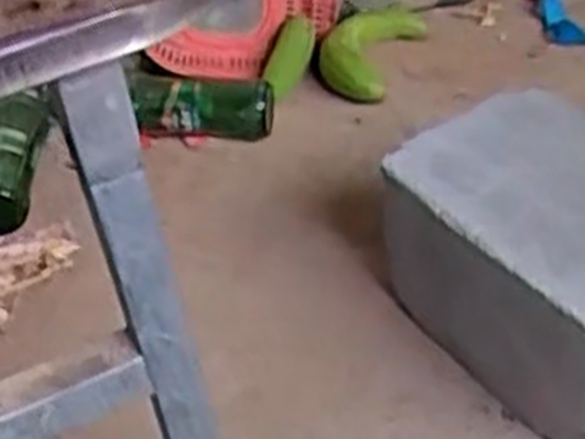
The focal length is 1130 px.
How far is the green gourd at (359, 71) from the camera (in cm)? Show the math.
Edges: (403, 8), (343, 98)
Actual size ≈ 13.2 cm
Apparent size = sqrt((403 - 343)^2 + (98 - 8)^2) = 108 px
Distance from the camera = focal length * actual size / apparent size = 1130 * 13.2 / 108 = 138.1 cm
